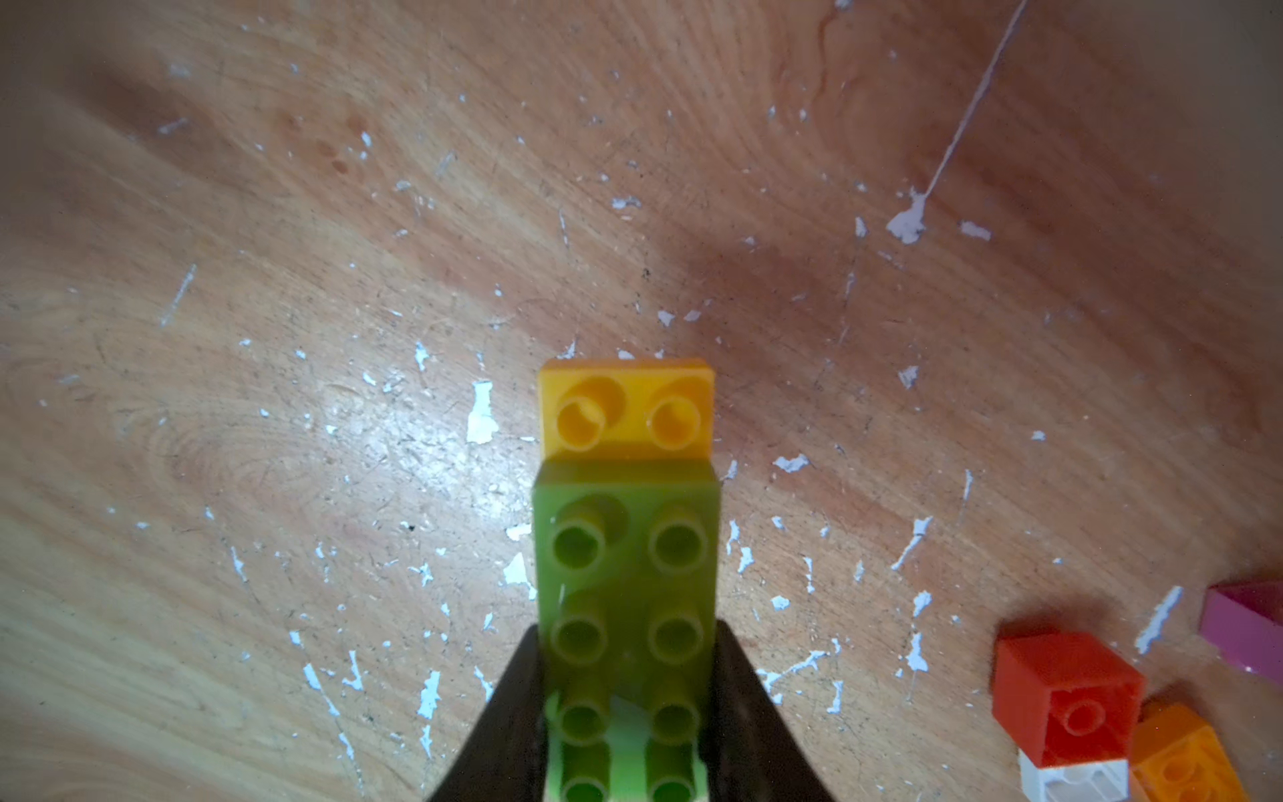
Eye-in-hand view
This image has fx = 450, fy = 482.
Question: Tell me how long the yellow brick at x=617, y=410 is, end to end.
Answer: Around 2.9 cm.

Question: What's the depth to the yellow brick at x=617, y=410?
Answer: Around 7.6 cm.

